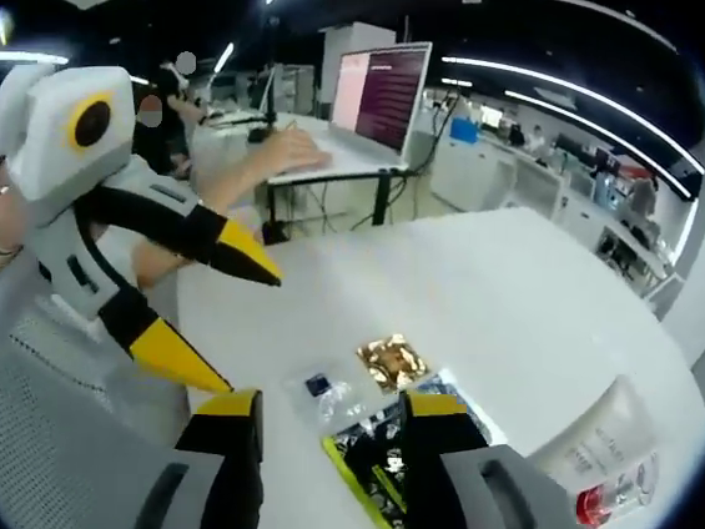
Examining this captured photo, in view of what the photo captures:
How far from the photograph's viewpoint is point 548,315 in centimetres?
37.6

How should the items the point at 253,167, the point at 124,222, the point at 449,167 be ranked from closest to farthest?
the point at 124,222 < the point at 253,167 < the point at 449,167

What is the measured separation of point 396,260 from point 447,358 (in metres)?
0.20

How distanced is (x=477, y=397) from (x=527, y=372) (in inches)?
3.86

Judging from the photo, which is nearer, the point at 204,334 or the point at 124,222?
the point at 124,222

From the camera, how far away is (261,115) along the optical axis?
1151 millimetres

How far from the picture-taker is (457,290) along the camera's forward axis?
401 mm

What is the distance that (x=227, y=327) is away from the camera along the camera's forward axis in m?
0.29

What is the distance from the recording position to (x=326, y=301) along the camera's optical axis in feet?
1.14

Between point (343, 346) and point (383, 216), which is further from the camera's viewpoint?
point (383, 216)

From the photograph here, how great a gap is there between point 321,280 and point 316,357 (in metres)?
0.13

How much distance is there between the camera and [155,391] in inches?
7.73

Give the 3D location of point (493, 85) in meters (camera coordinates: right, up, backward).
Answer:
(2.560, 3.183, -3.399)

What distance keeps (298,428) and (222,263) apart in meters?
0.17

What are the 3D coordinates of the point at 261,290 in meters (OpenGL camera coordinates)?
(-0.125, -0.035, -0.348)

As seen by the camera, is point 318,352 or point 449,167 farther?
point 449,167

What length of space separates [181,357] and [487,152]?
105.63 inches

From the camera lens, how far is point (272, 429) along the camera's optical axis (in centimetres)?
19.8

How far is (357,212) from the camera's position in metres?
2.20

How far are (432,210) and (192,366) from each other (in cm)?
262.6

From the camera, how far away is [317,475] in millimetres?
169

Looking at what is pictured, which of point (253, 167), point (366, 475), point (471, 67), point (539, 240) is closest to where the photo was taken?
point (366, 475)

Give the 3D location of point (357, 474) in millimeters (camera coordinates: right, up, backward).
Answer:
(8, -179, -173)
